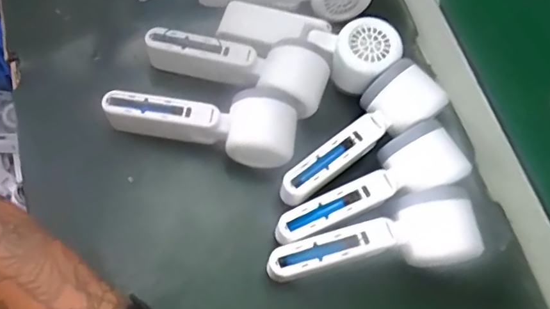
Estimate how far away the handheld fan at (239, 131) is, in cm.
43.3
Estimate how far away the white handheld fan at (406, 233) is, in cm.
39.3
